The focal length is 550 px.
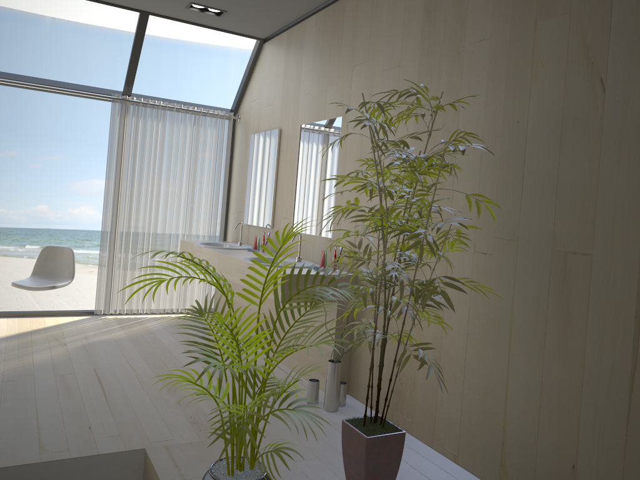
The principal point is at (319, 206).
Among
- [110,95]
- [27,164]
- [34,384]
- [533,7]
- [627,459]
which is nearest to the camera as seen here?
[627,459]

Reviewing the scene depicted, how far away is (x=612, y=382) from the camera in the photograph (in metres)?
2.03

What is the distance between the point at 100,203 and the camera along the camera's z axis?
14.7 m

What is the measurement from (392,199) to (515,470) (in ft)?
4.25

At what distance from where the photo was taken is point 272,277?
6.59 ft

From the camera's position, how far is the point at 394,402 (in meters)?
3.15

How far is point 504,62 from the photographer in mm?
2604

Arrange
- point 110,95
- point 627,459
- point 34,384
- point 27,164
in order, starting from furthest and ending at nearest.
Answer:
point 27,164 → point 110,95 → point 34,384 → point 627,459

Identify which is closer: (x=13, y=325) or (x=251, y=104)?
(x=13, y=325)

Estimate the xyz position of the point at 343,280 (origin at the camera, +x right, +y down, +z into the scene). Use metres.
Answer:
(0.15, 0.47, 3.53)

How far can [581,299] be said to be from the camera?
2165mm

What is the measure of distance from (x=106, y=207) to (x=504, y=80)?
3.91 metres

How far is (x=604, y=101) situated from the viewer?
7.02 ft

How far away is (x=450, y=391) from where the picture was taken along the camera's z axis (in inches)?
109

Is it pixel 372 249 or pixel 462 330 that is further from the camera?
pixel 372 249

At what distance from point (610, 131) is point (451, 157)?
0.88 meters

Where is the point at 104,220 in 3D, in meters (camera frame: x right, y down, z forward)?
(-2.03, 0.13, 5.19)

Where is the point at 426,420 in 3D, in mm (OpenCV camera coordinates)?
(559, 1123, 2902)

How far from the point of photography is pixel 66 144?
14.4 metres

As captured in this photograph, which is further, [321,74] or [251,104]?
[251,104]

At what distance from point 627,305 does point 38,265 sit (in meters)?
4.51

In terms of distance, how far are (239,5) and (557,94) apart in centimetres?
291

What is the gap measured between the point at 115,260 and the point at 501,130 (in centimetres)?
397
